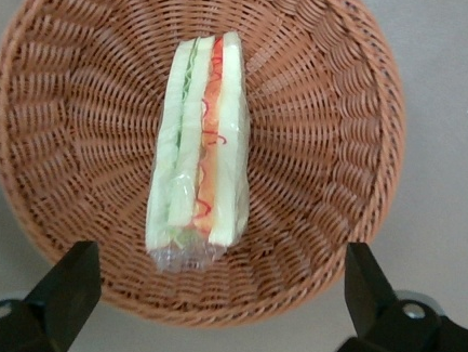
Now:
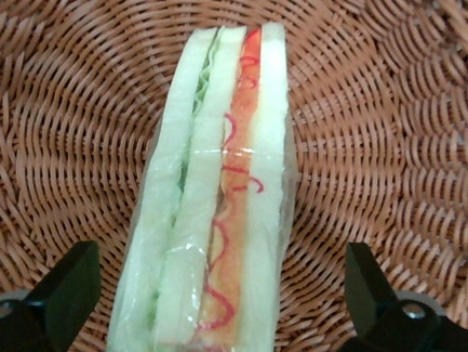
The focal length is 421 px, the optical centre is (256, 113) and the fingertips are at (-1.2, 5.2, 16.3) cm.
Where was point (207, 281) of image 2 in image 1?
[196, 195]
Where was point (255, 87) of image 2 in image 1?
[220, 78]
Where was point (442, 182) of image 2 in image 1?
[360, 125]
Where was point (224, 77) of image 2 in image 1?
[200, 74]
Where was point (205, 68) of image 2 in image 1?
[188, 69]
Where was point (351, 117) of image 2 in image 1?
[296, 88]
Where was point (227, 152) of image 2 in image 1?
[204, 122]
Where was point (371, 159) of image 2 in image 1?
[314, 116]
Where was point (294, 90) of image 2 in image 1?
[253, 74]
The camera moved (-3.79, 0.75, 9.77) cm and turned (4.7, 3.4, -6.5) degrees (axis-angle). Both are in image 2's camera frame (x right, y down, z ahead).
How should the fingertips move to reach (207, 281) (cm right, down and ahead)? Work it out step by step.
In image 1: (196, 195)
Lens distortion: small
Without the rotation = (196, 195) rotated by (-4.7, -3.4, 6.5) degrees = (158, 224)
Shift in y = 224 - 281 = -57 px
Pixels from centre = 224 - 113 = 111 px
Depth = (focal length · move down - pixels from centre · move ahead) / shift = (421 · 0.75 - 111 · 9.77) / (-57) = (315.75 - 1084.47) / (-57) = -768.72 / (-57) = 13.5 cm
Right of the camera = (x - centre x) · depth / focal length = (207 - 256) · 13.5 / 421 = -1.6 cm
Down from the camera = (y - centre y) · depth / focal length = (281 - 113) · 13.5 / 421 = 5.4 cm
From the fingertips = (right, down, depth) - fingertips = (-1.6, 5.4, 13.5) - (-1.2, 5.2, 16.3) = (-0.4, 0.2, -2.8) cm
Between the fingers? maybe
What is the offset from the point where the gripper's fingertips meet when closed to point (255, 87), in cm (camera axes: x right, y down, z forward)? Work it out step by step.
In image 1: (220, 78)
Lens distortion: small
Without the rotation = (220, 78) rotated by (-4.7, -3.4, 6.5) degrees = (197, 107)
Shift in x = 197 - 255 = -58 px
Pixels from centre = 197 - 256 = -59 px
Depth = (focal length · move right - pixels from centre · move ahead) / shift = (421 · (-3.79) - (-59) · 9.77) / (-58) = (-1595.59 - (-576.43)) / (-58) = -1019.16 / (-58) = 17.6 cm
Right of the camera = (x - centre x) · depth / focal length = (255 - 256) · 17.6 / 421 = 0.0 cm
Down from the camera = (y - centre y) · depth / focal length = (87 - 113) · 17.6 / 421 = -1.1 cm
From the fingertips = (right, down, depth) - fingertips = (0.0, -1.1, 17.6) - (-1.2, 5.2, 16.3) = (1.2, -6.3, 1.3) cm
Between the fingers? no
